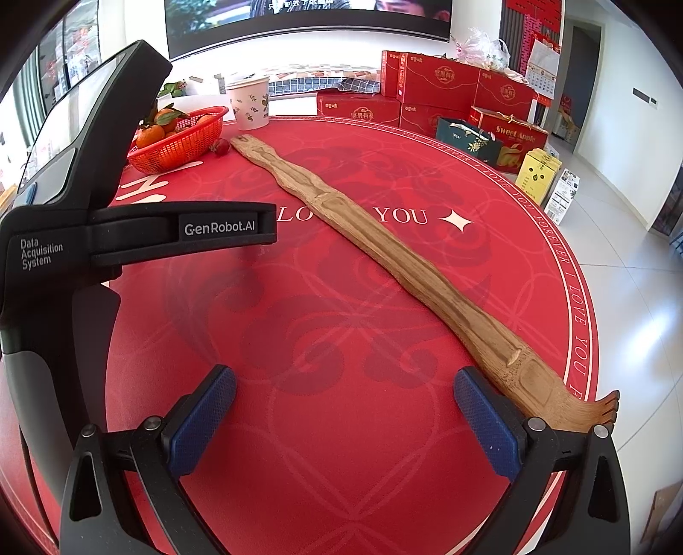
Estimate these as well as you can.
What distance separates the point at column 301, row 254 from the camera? About 163 millimetres.
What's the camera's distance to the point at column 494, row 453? About 64 millimetres.
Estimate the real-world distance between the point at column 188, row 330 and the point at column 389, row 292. About 115 millimetres.
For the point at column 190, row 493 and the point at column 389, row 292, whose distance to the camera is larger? The point at column 389, row 292.
